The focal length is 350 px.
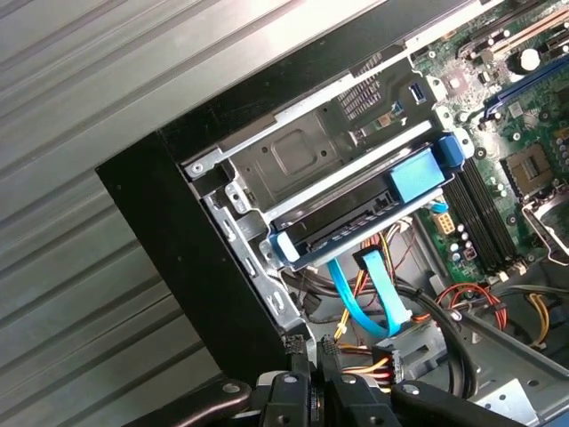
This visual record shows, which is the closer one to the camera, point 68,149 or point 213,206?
point 213,206

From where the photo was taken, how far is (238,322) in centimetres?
17.7

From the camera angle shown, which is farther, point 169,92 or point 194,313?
point 169,92

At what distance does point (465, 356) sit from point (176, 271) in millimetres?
222

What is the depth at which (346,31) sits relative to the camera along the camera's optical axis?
0.555 feet

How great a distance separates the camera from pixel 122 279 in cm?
34.5

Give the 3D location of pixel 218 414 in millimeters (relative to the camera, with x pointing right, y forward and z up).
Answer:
(-18, 96, -54)

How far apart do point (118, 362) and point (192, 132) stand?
0.953 ft

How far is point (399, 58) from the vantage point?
0.589 ft

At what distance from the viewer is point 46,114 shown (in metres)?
0.326

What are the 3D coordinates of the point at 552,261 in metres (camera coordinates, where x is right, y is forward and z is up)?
(0.273, 0.354, -0.044)

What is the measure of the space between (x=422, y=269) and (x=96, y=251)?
327 mm

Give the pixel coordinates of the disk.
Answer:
(354,221)

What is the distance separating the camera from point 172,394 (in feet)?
1.181

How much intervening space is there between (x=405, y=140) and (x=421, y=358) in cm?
21.1

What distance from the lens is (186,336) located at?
356 millimetres

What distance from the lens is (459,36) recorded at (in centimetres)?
33.2

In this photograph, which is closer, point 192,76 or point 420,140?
point 420,140
